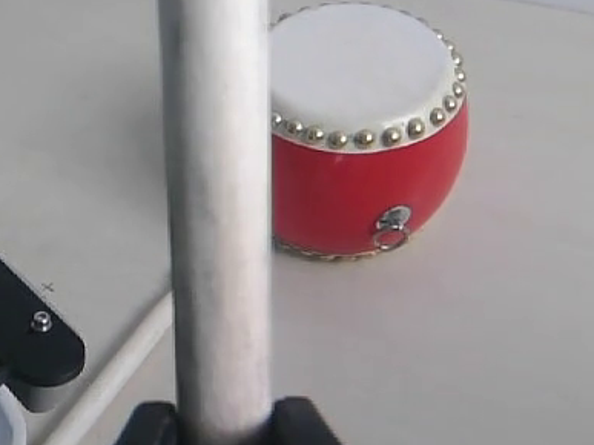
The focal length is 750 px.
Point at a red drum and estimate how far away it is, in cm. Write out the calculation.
Position in the image: (369, 85)
Opposite edges: (367, 4), (372, 251)
Apparent size = sqrt((372 - 367)^2 + (251 - 4)^2) = 247 px
Real size ≈ 14.1 cm
Distance = focal length * real size / apparent size = 750 * 14.1 / 247 = 42.8 cm
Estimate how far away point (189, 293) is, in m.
0.097
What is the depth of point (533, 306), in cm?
42.5
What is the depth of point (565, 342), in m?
0.409
